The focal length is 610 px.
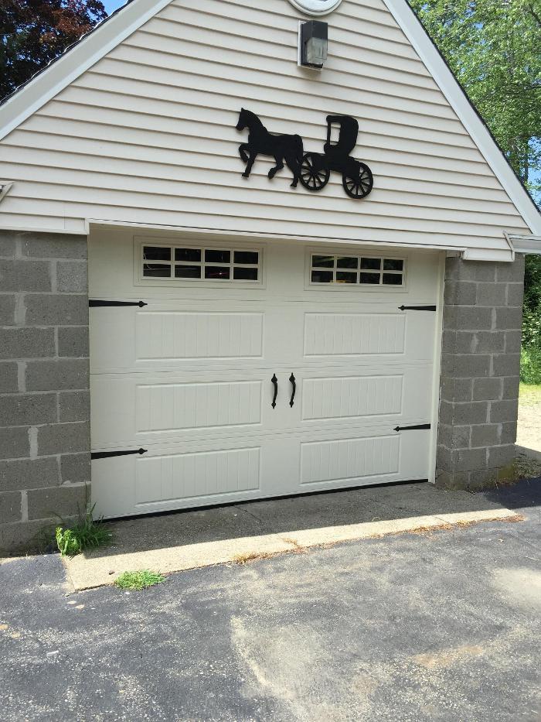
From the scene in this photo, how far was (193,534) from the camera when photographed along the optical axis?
16.1 ft

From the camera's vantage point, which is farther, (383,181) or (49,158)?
(383,181)

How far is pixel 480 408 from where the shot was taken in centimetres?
631

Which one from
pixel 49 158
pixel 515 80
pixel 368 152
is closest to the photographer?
pixel 49 158

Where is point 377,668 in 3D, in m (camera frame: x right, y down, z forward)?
(0.56, 1.61, 3.20)

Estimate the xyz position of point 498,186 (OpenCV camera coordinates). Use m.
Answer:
(2.30, -1.75, 6.13)

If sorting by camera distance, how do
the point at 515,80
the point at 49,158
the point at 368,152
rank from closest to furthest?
the point at 49,158, the point at 368,152, the point at 515,80

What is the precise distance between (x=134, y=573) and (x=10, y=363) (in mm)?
1705

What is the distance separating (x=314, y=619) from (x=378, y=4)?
5061mm

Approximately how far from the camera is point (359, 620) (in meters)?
3.69

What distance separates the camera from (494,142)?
19.8ft

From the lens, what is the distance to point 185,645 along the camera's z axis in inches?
133

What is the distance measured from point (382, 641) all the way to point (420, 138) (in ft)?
14.3

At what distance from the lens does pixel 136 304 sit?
5.03 m

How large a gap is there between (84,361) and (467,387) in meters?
3.81

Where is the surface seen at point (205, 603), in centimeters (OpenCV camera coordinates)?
(-41, 152, 384)

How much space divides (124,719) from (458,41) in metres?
19.9

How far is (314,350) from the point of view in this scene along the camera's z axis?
5824 millimetres

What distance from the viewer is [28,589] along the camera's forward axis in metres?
3.96

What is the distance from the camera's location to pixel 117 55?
444cm

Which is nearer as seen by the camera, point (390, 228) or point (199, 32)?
point (199, 32)

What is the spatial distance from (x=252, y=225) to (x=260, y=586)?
2788mm

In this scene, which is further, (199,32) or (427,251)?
(427,251)
